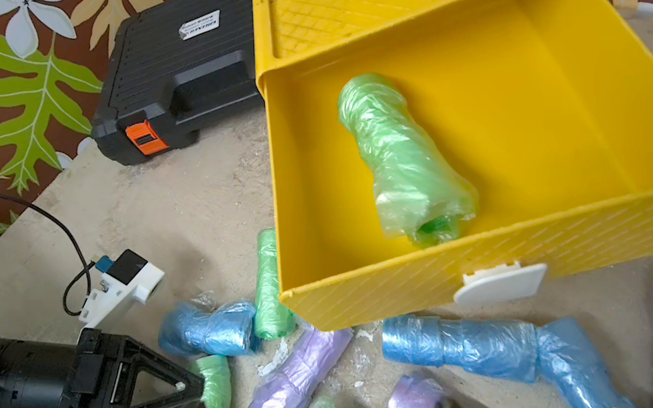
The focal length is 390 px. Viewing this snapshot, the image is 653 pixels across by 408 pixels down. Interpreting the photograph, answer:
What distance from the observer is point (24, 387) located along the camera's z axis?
0.29 m

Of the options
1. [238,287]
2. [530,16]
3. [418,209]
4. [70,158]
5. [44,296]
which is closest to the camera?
[418,209]

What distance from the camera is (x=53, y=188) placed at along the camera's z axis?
61.6cm

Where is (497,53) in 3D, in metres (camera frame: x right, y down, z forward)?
(0.112, -0.093, 0.261)

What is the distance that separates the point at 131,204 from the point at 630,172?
54.5cm

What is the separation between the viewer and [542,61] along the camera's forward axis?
25.3 cm

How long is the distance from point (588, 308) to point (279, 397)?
260 millimetres

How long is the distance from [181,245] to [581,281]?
1.371 feet

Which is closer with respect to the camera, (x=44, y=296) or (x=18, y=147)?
(x=44, y=296)

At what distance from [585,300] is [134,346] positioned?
14.94 inches

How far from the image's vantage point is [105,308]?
0.36 metres

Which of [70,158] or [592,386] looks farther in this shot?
[70,158]

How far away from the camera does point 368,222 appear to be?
234 millimetres

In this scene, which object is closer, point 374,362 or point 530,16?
point 530,16

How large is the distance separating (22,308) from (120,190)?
0.19 m

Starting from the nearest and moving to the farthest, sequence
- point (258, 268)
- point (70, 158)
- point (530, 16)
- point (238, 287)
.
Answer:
point (530, 16) < point (258, 268) < point (238, 287) < point (70, 158)

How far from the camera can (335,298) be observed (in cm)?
17.4

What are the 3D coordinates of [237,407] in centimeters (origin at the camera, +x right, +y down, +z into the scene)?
(-8.4, 17.7, 36.6)

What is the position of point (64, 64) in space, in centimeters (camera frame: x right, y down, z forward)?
(-42.9, -21.3, 62.7)

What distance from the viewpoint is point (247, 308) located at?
37.5 centimetres

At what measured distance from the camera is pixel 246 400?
366 mm

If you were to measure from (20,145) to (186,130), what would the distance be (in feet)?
1.02

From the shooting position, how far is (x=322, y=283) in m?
0.16
